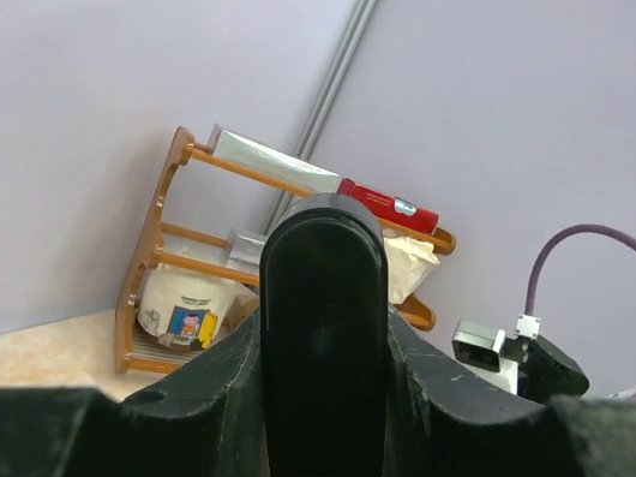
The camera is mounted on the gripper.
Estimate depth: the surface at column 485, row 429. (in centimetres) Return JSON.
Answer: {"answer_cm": 4.3}
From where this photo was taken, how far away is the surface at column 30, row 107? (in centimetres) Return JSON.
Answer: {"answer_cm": 51.7}
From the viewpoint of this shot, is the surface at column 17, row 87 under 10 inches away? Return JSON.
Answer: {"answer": false}
